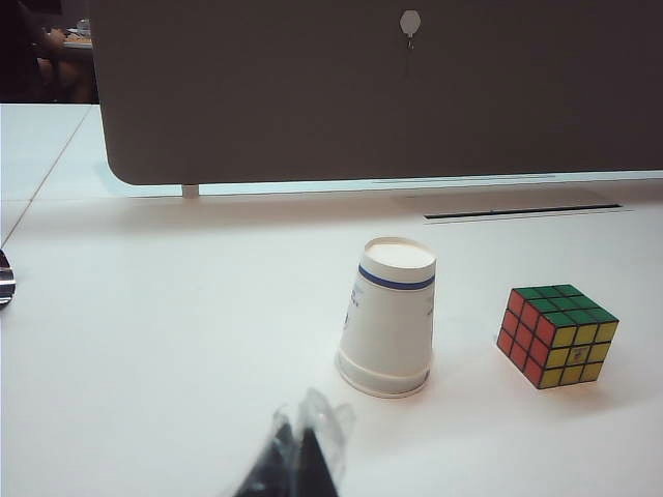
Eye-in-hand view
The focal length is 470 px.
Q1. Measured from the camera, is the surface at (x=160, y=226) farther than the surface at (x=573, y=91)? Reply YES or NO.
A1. NO.

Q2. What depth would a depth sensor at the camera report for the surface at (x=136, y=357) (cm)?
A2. Maybe 35.9 cm.

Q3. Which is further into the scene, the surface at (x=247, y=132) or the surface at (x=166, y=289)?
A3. the surface at (x=247, y=132)

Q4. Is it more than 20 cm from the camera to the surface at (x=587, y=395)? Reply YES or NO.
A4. YES.

